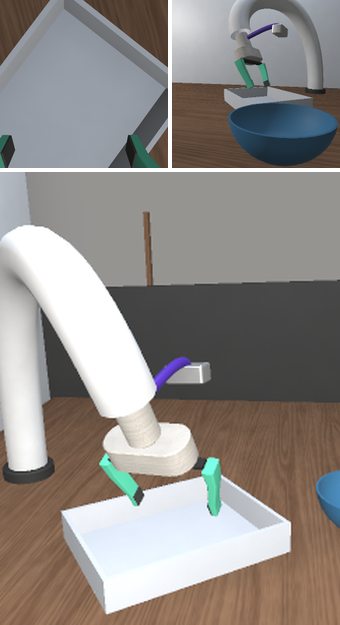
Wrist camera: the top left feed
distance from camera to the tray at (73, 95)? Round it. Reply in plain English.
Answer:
20 centimetres or so.
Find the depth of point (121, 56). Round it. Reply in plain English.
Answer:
About 21 centimetres from the camera.
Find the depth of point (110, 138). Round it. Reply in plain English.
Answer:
Around 21 centimetres.
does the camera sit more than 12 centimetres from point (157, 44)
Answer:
yes
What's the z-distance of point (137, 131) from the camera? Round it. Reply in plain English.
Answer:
Roughly 21 centimetres from the viewpoint.
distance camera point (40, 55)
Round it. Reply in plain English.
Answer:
20 centimetres or so.
